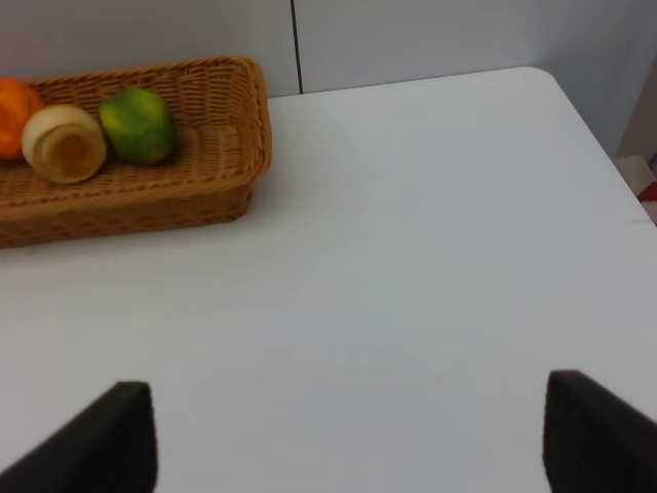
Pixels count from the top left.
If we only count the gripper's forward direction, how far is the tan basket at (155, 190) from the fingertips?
About 36.0 centimetres.

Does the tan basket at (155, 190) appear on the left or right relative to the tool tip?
Left.

